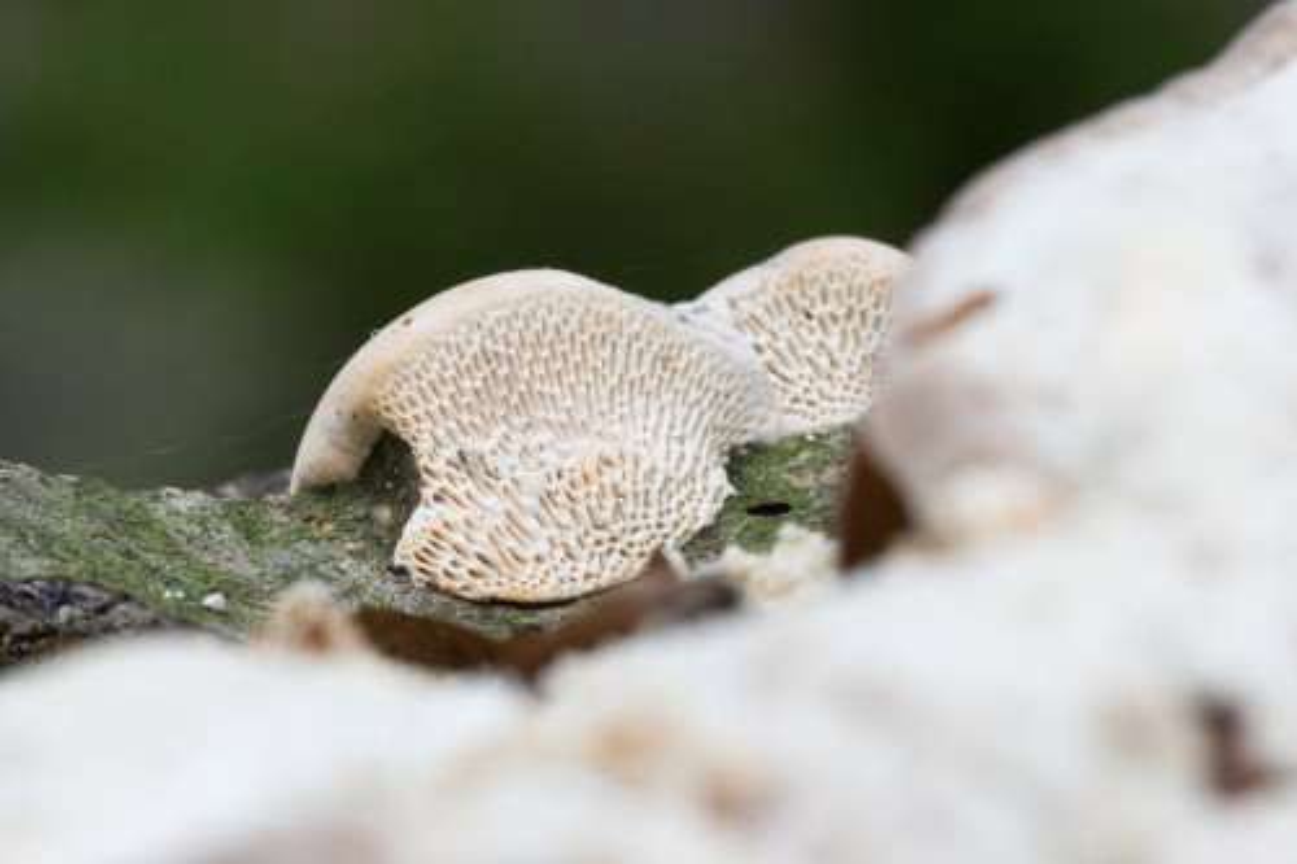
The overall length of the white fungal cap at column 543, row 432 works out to 0.04 m.
